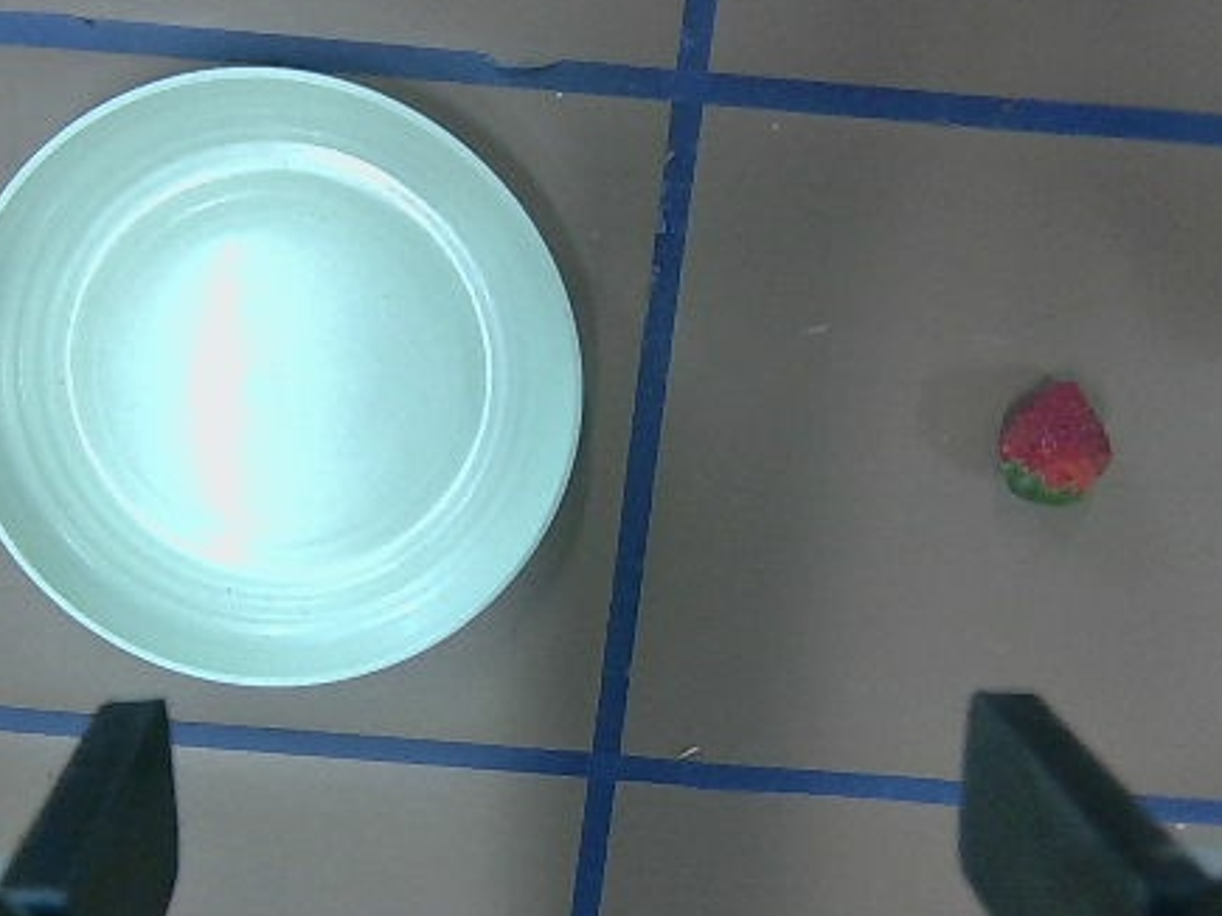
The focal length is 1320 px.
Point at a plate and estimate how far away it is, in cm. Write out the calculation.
Location: (265, 349)
Edge pixels: (265, 71), (265, 684)
Size in pixels = 684 - 71 = 613 px
True size ≈ 19.6 cm
Distance from the camera = focal length × true size / size in pixels = 1320 × 19.6 / 613 = 42.2 cm
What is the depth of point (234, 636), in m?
0.436
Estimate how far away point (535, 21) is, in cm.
40.6
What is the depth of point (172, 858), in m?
0.145
